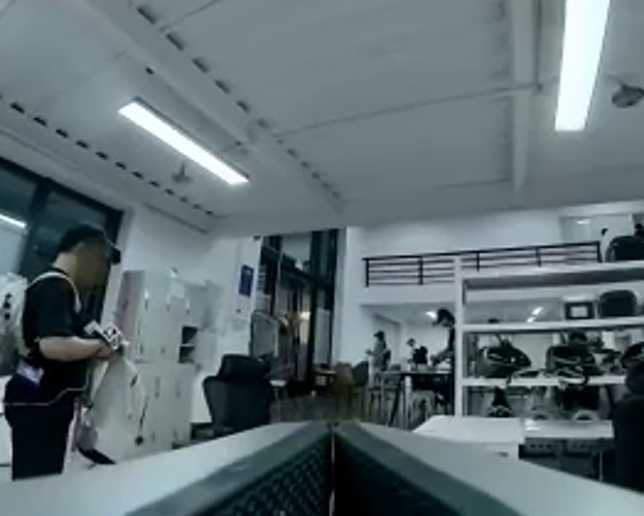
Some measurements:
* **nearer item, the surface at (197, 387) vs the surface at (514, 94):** The surface at (514, 94).
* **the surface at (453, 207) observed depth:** 3.65 metres.
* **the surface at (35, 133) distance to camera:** 2.86 metres.
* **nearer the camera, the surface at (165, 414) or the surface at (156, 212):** The surface at (165, 414).
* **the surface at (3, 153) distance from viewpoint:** 2.89 metres.
